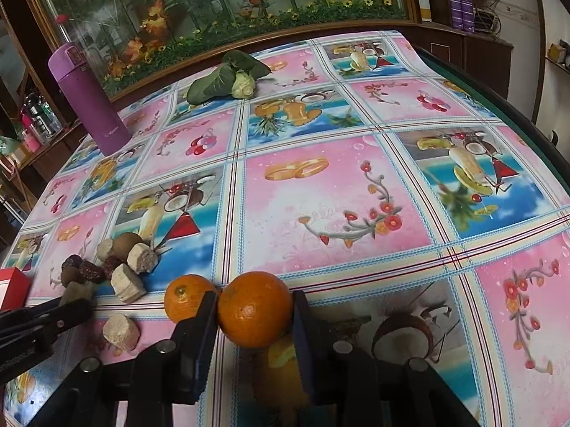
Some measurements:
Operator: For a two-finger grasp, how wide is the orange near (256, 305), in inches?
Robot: 1.2 in.
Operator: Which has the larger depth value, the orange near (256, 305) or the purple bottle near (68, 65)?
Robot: The purple bottle.
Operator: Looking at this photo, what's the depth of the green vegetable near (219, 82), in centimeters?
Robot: 34.4 cm.
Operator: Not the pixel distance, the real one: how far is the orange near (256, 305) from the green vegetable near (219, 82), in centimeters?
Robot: 36.2 cm.
